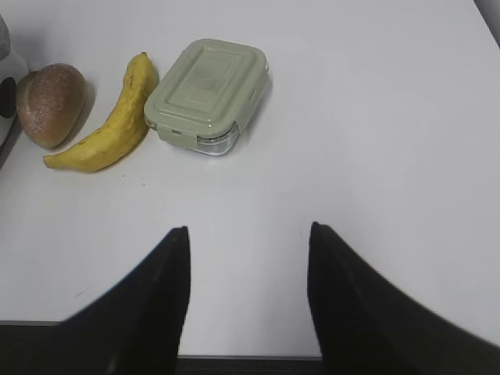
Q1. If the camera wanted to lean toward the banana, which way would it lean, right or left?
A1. Left

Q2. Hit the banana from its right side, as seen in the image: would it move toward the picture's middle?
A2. No

